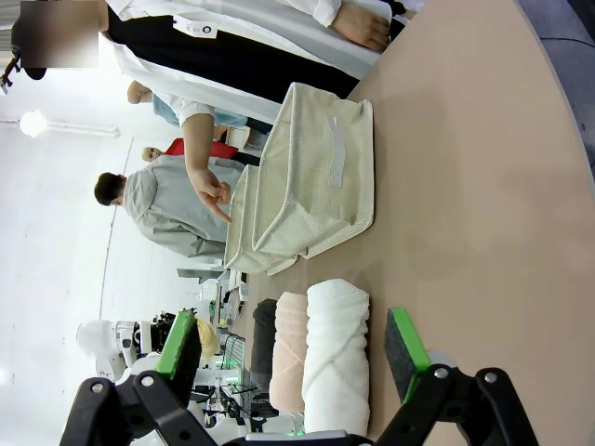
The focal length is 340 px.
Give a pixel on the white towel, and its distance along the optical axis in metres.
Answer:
[335,363], 0.388 metres

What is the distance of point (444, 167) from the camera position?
34.0 centimetres

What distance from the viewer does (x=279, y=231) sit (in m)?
0.525

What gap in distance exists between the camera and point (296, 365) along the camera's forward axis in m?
0.557

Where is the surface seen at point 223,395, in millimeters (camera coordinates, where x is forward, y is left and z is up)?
(2193, 540, -1198)

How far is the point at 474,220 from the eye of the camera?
0.953 ft

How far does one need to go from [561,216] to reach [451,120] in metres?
0.178

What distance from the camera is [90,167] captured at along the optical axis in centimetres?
422.6

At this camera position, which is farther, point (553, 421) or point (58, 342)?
point (58, 342)

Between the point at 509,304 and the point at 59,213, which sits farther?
the point at 59,213

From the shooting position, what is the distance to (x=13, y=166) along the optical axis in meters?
3.698

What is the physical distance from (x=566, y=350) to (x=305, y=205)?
34.4cm

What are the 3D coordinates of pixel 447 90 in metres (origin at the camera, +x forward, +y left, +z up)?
(0.344, -0.174, 0.162)

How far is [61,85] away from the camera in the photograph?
10.982ft

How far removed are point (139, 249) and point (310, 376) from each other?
14.630 feet

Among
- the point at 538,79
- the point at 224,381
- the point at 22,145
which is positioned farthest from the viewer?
the point at 22,145

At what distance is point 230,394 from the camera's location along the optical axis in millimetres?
2092

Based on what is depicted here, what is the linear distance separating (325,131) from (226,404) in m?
2.391
